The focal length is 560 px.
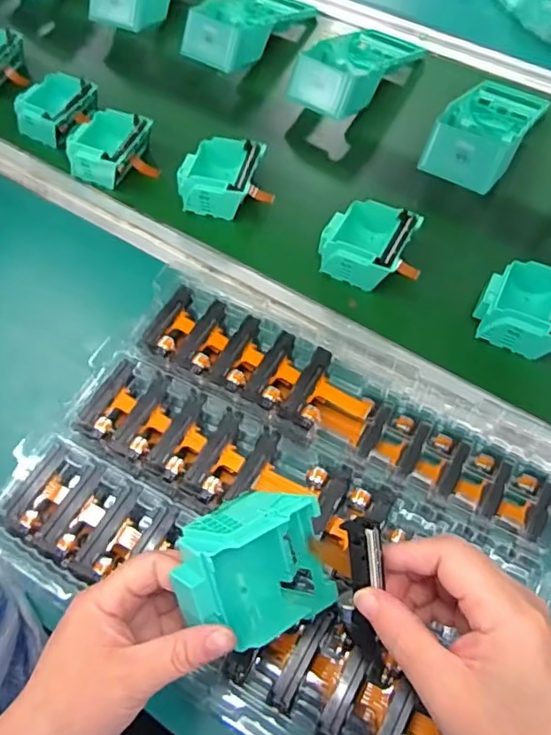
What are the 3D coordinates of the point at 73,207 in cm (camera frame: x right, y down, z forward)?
(-20.9, -16.5, 60.6)

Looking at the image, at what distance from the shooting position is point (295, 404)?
1.388ft

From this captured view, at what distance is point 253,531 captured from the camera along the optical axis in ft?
0.943

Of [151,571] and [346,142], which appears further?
[346,142]

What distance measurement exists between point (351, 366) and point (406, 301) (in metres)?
0.137

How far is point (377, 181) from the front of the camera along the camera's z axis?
2.060 ft

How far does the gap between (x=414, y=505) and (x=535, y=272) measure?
0.250 metres

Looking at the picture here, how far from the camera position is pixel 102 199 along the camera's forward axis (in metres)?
0.609

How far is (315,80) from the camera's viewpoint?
643 mm

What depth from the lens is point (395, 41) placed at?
72.5cm

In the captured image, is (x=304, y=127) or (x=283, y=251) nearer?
(x=283, y=251)

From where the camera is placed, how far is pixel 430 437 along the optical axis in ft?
1.397

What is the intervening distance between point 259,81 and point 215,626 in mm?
655

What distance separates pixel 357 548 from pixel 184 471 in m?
0.178

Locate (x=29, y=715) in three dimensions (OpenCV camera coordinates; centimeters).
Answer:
(-11.7, 16.6, 25.7)

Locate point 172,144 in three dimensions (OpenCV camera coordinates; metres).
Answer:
(-0.117, -0.254, 0.668)

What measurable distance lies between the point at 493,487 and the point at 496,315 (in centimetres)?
15.5

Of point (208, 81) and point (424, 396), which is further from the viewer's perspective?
point (208, 81)

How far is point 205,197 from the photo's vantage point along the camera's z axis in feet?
1.889

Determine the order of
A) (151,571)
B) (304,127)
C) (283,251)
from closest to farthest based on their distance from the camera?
1. (151,571)
2. (283,251)
3. (304,127)

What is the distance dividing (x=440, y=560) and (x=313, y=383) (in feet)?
0.687

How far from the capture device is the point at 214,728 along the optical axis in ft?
1.184

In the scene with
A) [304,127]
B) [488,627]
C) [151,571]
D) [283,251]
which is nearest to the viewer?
[488,627]
